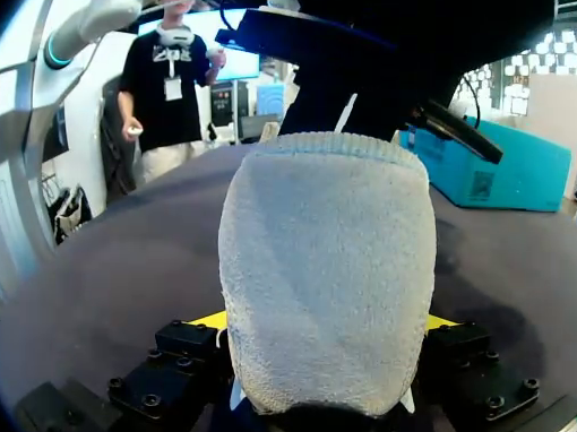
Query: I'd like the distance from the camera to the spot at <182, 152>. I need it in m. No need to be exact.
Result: It's 0.98 meters away.
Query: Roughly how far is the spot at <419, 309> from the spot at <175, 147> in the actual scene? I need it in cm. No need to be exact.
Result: Approximately 110 centimeters.
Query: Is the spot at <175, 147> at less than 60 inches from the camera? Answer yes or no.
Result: Yes.
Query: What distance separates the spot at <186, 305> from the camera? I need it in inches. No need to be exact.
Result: Roughly 7 inches from the viewpoint.
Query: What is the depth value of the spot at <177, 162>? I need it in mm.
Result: Estimated at 968 millimeters.
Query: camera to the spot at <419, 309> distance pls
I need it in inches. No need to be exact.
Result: I'd estimate 2 inches.
